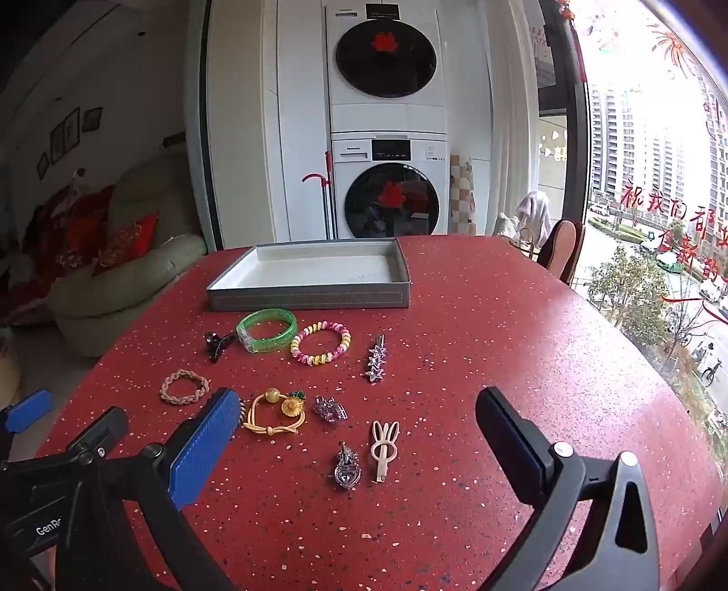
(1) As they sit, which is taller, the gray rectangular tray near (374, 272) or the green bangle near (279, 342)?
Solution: the gray rectangular tray
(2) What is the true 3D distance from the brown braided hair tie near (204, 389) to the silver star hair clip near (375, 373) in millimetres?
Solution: about 168 mm
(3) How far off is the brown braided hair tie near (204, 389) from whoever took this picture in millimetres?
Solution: about 237 mm
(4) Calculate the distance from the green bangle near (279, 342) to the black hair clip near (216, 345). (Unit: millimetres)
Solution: about 74 mm
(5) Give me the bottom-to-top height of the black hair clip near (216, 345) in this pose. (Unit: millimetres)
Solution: about 22 mm
